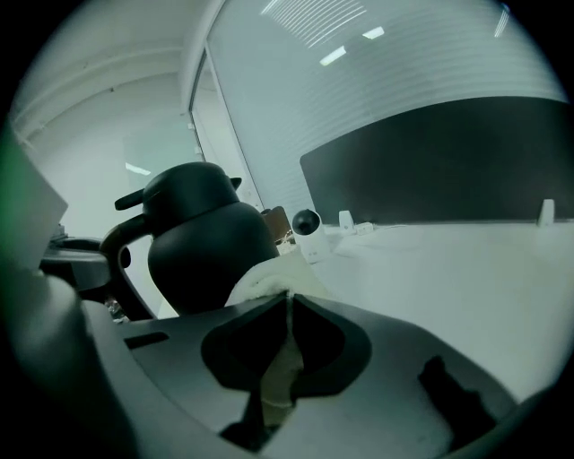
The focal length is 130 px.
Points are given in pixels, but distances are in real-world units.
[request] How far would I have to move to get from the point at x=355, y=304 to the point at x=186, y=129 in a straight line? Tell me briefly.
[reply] Straight line: 209.2 cm.
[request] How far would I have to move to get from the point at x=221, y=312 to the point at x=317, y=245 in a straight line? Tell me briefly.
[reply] Straight line: 24.7 cm.
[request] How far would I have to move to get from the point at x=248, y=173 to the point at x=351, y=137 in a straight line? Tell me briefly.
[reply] Straight line: 57.5 cm.
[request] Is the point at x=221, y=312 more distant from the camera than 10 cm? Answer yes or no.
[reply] no
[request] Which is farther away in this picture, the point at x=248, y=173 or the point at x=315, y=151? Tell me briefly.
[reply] The point at x=248, y=173, it's more distant.
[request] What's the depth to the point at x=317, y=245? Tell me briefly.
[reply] I'd estimate 28.9 cm.
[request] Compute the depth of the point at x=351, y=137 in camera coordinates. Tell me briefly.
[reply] Somewhere near 27.3 cm.
